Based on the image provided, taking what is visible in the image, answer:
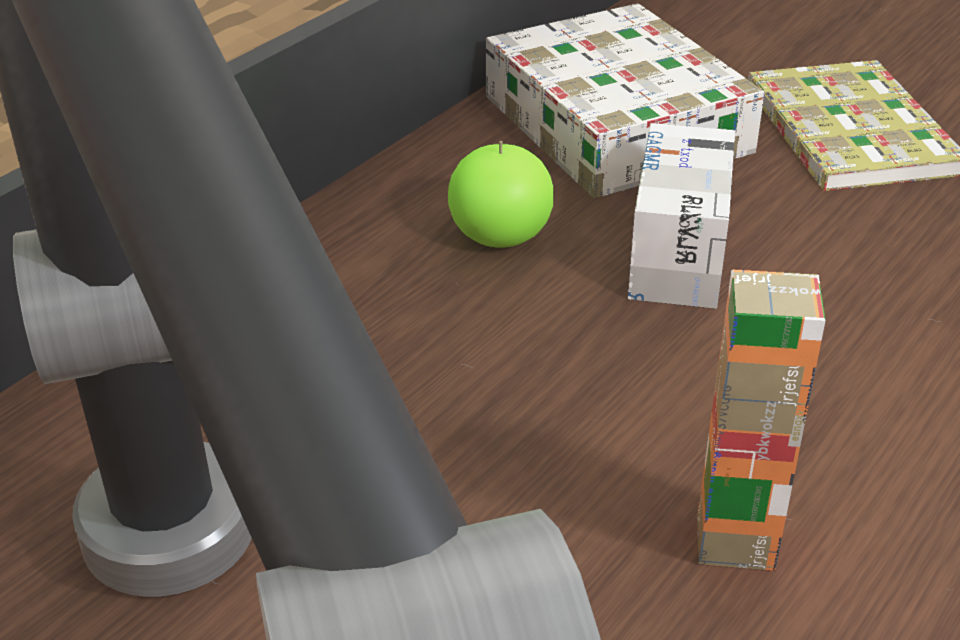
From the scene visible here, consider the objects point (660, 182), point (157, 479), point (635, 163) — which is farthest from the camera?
point (635, 163)

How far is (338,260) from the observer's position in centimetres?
100.6

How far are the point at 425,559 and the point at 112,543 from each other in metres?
0.42

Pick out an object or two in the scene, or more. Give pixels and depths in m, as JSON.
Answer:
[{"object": "book", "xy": [855, 125], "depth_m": 1.136}]

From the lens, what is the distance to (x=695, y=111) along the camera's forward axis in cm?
107.0

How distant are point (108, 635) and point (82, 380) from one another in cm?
15.3

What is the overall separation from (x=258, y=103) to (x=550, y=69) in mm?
278

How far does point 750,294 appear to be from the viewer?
0.65 metres

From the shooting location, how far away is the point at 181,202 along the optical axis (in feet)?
1.33

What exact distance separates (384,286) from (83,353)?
36.7cm

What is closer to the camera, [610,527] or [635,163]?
[610,527]

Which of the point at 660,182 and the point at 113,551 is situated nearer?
the point at 113,551

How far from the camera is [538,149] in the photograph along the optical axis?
3.739ft

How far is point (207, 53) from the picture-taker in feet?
1.45

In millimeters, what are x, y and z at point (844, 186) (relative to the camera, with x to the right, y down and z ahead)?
(310, -114, 1084)

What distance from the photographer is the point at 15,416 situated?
2.834ft

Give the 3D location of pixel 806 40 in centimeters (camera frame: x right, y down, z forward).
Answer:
(33.6, -28.7, 130.9)

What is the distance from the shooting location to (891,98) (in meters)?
1.18
